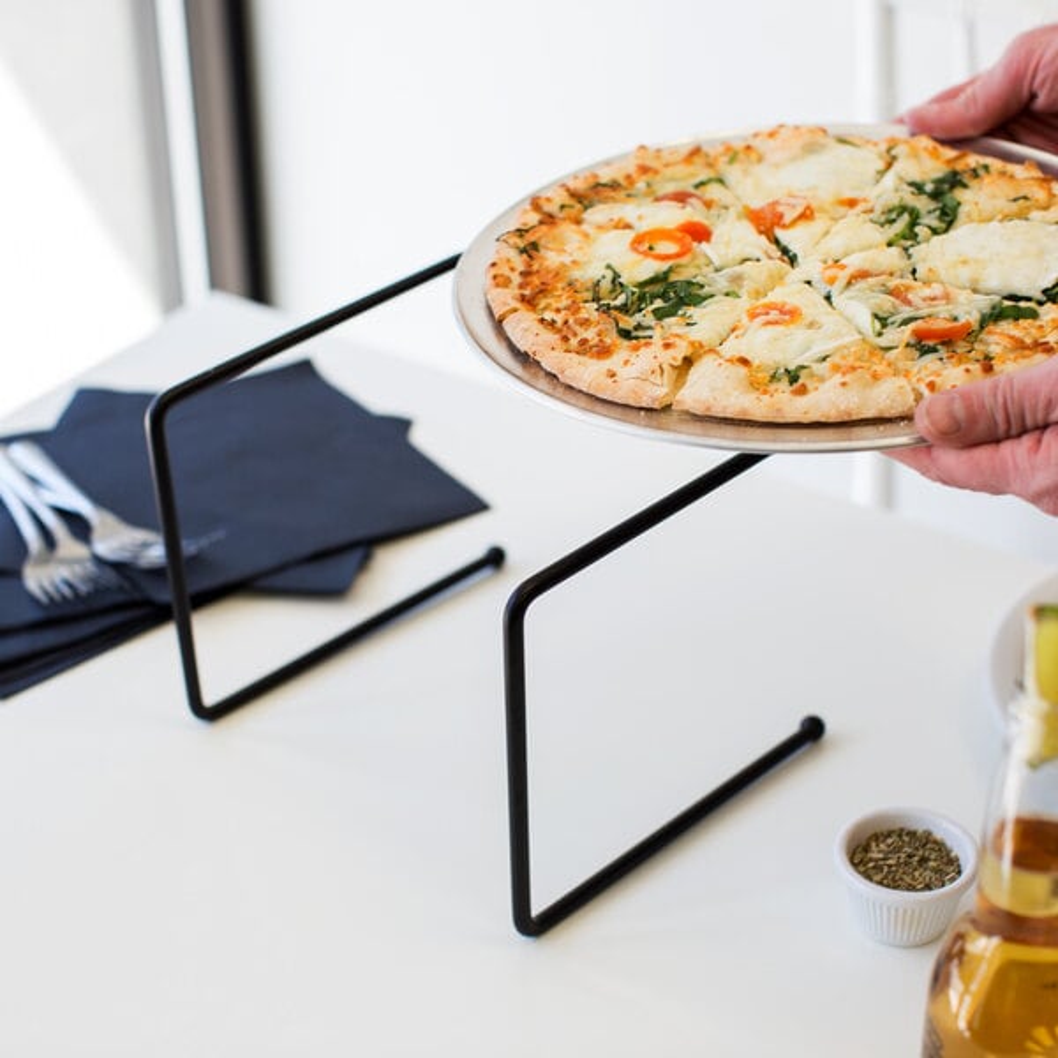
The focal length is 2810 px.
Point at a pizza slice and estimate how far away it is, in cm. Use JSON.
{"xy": [794, 367], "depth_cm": 128.6}
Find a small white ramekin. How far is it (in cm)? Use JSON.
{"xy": [898, 903], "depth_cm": 121.9}
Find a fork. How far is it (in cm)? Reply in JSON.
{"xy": [96, 515], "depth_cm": 153.2}
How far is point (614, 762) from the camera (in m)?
1.36
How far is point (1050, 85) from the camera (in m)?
1.52
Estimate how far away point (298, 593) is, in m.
1.51
